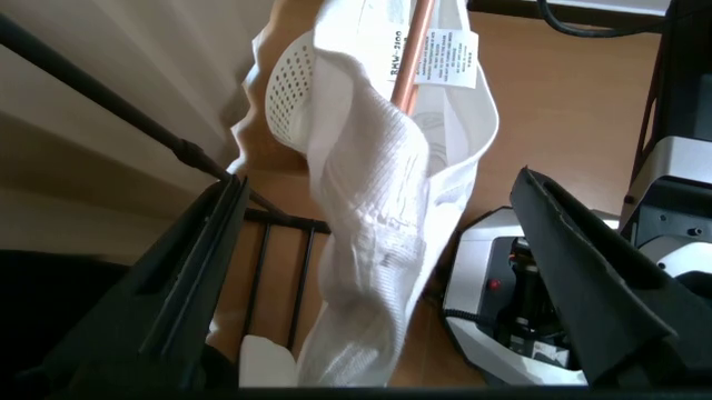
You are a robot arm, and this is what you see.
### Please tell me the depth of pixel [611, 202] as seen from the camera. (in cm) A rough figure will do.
Roughly 130 cm from the viewpoint.

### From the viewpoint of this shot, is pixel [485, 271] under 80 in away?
Yes

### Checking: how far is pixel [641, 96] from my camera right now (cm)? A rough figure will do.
Looks like 137 cm.

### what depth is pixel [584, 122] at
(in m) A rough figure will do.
1.37 m.

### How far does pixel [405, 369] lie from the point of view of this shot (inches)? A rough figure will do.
The camera is 49 in from pixel [405, 369].

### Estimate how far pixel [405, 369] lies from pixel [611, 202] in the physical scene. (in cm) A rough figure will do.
About 95 cm.

